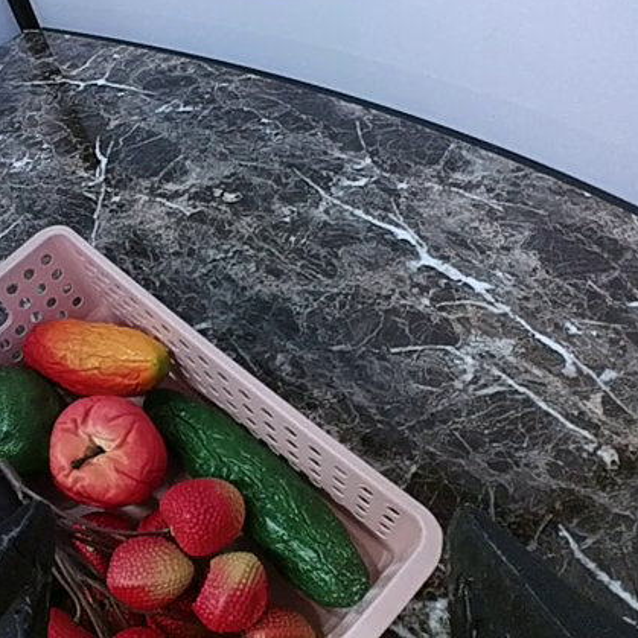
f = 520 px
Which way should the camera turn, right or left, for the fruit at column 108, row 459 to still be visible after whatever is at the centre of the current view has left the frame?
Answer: left
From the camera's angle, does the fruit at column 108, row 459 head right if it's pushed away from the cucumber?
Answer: no
